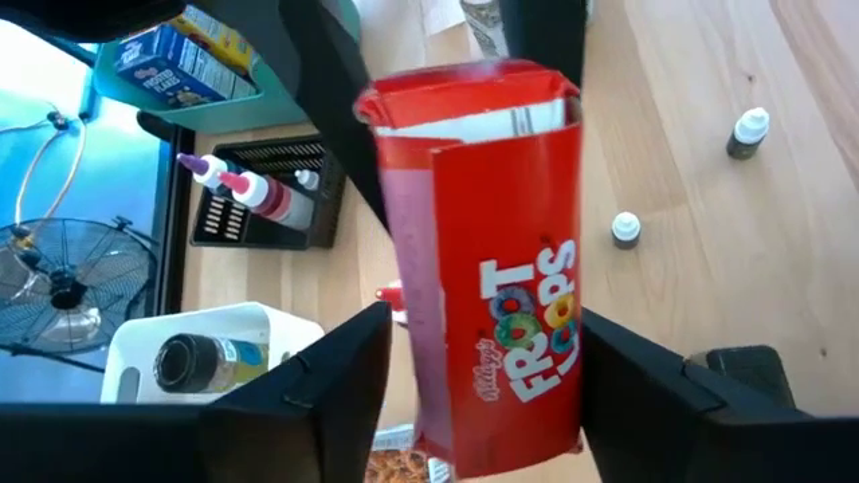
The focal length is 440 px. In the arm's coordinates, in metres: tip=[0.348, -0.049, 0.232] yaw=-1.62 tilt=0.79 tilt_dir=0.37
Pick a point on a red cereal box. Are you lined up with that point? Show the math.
Red cereal box: at (475, 122)
Where the gripper would land if lowered straight down: (473, 321)
Gap right in the image ≈ 0.017 m
Gap up in the image ≈ 0.021 m
Image right, in the arm's axes = (cos(yaw), sin(yaw)) = (cos(-1.62), sin(-1.62)) = (-0.049, -0.999)
Image up, in the arm's axes = (-sin(yaw), cos(yaw)) = (0.999, -0.049)
Move = gap right × image right + gap up × image up = 0.017 × (-0.049, -0.999) + 0.021 × (0.999, -0.049) = (0.020, -0.018) m
New position = tip + move = (0.348, -0.049) + (0.020, -0.018) = (0.368, -0.067) m
Distance to move = √(0.020² + (-0.018)²) = 0.027 m
Lined up (within 0.02 m)? 0.027 ≥ 0.02, so no
